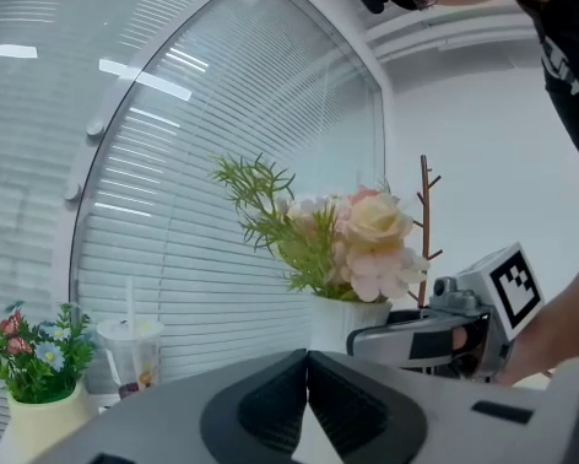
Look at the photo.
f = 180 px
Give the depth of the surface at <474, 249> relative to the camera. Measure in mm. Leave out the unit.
727
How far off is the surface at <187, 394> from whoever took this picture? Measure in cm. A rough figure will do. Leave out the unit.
5
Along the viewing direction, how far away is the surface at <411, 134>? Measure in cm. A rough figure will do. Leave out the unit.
117
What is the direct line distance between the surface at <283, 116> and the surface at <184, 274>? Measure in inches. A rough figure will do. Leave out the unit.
21
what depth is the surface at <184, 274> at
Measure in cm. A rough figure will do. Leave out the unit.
35
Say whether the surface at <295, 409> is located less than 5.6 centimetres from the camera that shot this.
no
